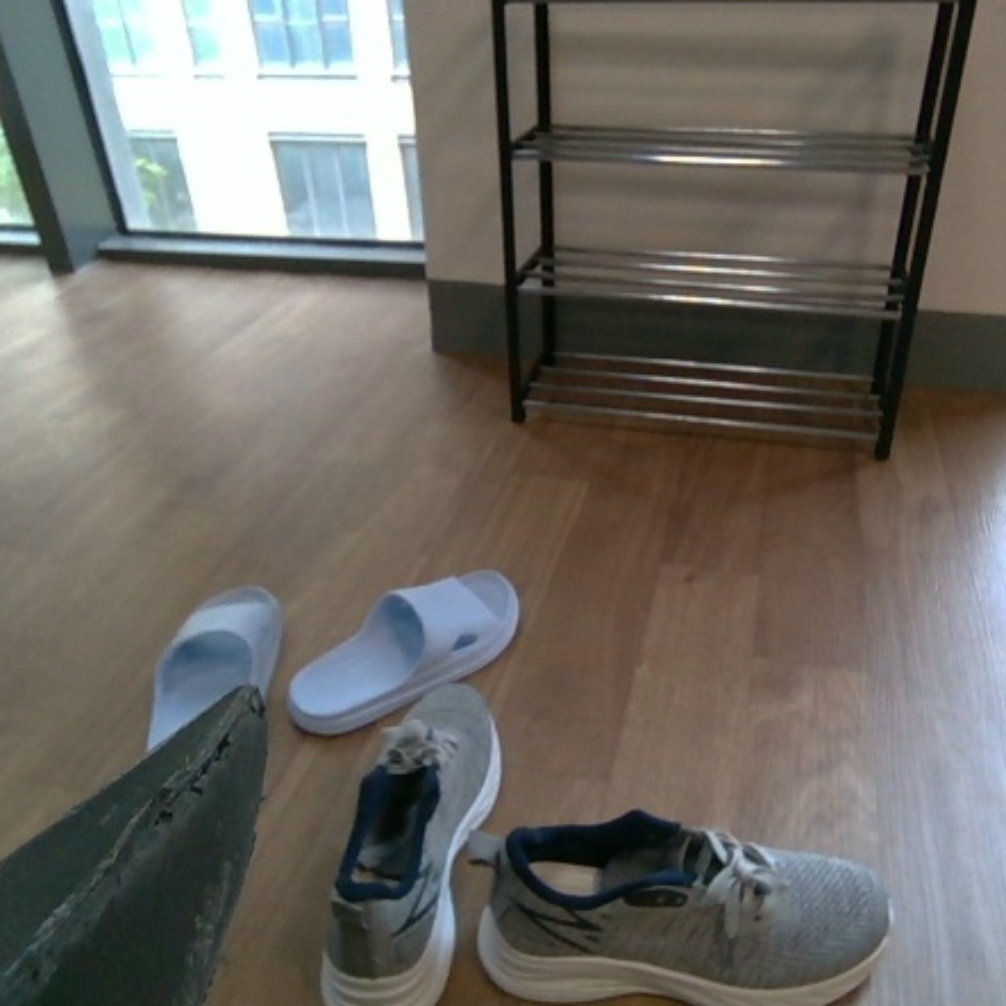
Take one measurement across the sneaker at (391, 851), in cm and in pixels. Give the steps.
Physical span ≈ 7.0 cm
Endpoints: (348, 840), (451, 868)
Span in the image = √((451 − 348)² + (868 − 840)²) = 107 px
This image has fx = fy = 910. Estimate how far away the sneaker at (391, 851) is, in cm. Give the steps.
Distance = focal length × physical span ÷ span in the image = 910 × 7.0 ÷ 107 = 59.5 cm
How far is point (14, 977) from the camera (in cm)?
6.0
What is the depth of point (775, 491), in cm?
108.1
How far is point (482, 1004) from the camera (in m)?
0.572
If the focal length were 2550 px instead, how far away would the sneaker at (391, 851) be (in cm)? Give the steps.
Distance = focal length × physical span ÷ span in the image = 2550 × 7.0 ÷ 107 = 166.8 cm
